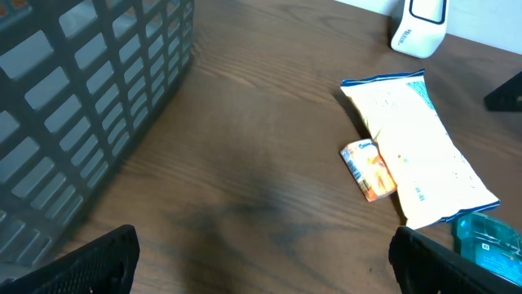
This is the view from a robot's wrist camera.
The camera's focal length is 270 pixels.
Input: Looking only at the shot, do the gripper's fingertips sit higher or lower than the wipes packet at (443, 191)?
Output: lower
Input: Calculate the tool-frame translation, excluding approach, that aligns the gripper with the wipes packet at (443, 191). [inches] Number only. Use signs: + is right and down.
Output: (8.6, 4.5)
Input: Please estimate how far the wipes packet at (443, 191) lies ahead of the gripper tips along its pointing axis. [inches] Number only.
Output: 7.5
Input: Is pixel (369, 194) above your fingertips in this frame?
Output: yes
